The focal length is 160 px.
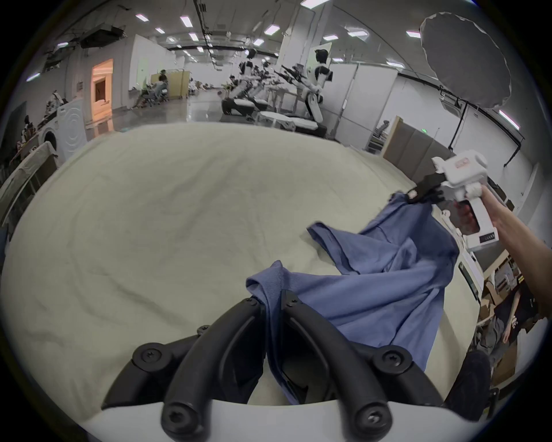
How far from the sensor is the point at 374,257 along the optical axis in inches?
8.88

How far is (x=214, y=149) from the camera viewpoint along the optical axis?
1.392 ft

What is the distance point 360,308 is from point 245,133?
68.4cm

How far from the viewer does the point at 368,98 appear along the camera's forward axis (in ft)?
6.65

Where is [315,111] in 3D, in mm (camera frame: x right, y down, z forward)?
(612, -1712, 2118)

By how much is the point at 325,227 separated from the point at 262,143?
436 mm

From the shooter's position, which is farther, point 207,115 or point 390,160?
point 207,115

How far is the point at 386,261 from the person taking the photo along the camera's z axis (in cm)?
21.3

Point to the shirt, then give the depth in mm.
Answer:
(373, 298), 148 mm

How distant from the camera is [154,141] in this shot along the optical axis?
41.5 centimetres

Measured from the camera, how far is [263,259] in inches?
8.23

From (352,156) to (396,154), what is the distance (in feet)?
1.86

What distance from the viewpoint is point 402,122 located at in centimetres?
83.3

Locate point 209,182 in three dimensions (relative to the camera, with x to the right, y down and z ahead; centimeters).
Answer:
(-13.3, -8.0, 30.3)

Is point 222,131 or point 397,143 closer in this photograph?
point 222,131

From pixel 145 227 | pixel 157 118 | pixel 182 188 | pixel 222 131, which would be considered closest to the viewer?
pixel 145 227

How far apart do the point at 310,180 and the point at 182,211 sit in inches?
12.00

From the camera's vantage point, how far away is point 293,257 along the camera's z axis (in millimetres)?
222
